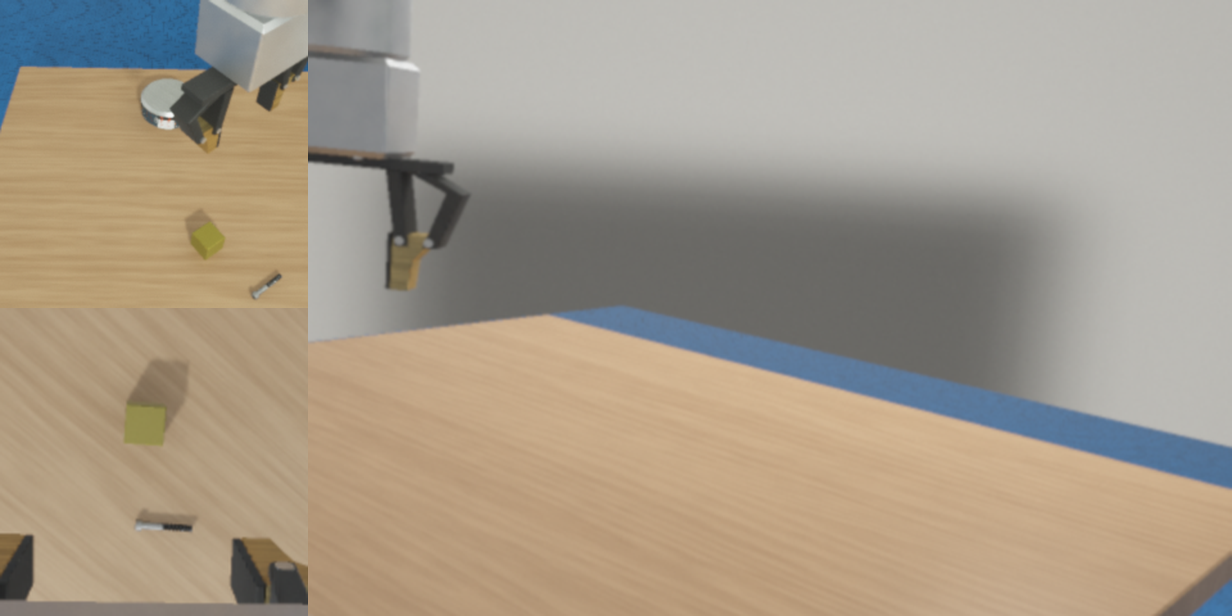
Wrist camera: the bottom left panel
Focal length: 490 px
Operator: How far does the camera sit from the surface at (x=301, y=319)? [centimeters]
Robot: 36.7
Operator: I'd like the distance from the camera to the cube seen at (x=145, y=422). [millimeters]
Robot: 348
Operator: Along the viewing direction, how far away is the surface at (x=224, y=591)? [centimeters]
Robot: 41.0
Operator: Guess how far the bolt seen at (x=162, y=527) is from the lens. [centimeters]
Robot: 38.8
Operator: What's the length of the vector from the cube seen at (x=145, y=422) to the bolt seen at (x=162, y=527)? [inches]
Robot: 3.5
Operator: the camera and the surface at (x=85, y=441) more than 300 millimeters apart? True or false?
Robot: True
